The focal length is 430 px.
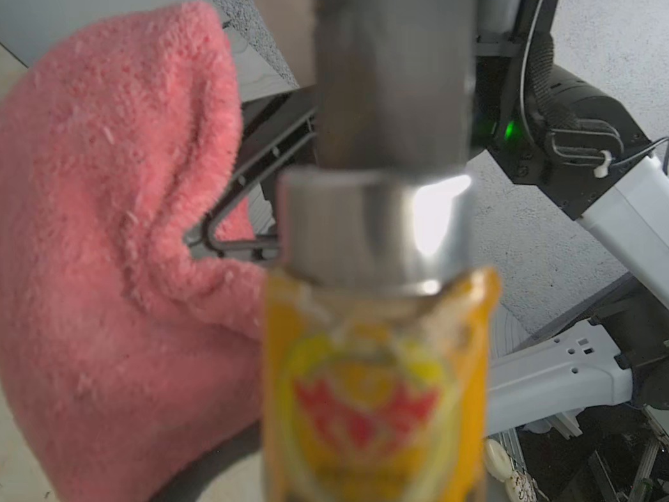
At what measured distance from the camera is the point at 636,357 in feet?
1.025

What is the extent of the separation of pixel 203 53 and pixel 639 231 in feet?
0.889

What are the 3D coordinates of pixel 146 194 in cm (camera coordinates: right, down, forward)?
(-4.4, -1.2, 10.3)

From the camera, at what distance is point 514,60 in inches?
8.50

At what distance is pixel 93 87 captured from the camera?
10.3 cm

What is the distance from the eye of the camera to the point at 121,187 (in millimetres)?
103

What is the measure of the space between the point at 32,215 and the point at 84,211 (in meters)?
0.012

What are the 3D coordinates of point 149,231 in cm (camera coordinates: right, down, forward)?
(-4.4, -0.4, 10.5)

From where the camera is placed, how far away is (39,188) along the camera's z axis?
0.336 feet

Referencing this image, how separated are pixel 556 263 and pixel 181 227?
669 millimetres

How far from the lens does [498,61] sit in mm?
218

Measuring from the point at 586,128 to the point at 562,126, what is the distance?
0.53 inches

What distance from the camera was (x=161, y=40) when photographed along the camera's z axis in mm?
103

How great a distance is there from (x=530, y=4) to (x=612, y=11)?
41.0 centimetres

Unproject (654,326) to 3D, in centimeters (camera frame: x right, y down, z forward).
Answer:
(23.6, 5.2, 30.7)

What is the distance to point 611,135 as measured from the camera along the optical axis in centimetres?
23.3

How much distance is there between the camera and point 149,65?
0.337 ft

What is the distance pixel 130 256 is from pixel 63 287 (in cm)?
1.6
